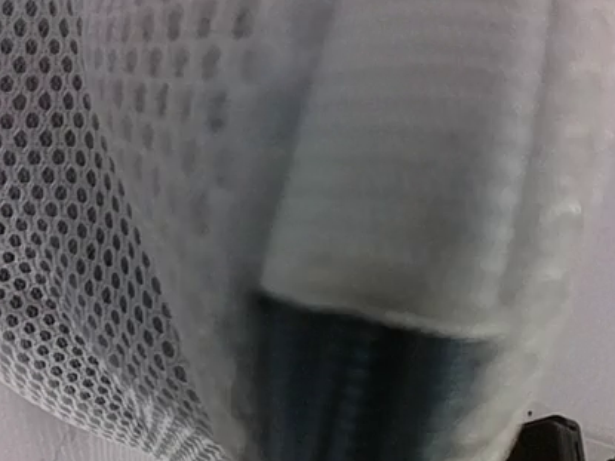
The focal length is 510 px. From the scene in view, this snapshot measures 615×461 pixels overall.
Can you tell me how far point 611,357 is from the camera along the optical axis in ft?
2.202

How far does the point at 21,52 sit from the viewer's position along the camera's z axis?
0.288 ft

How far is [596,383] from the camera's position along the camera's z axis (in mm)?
688

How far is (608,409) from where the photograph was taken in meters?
0.684

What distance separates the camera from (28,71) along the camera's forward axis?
0.295 feet

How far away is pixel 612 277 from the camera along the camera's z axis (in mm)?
653
